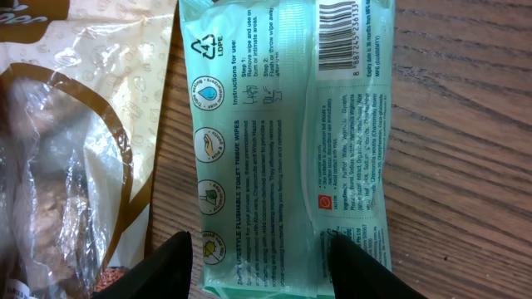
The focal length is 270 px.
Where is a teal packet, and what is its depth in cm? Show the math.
Pixel: (288, 57)
Edges: (194, 149), (385, 149)
Size in the image = 385 - 194 = 191 px
Real size ~ 6.8 cm
Depth = focal length * real size / size in the image = 270 * 6.8 / 191 = 9.6 cm
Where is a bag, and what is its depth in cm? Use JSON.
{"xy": [84, 48], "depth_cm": 10.5}
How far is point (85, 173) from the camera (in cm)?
11.6
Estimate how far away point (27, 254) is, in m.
0.110
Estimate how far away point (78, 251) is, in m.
0.113
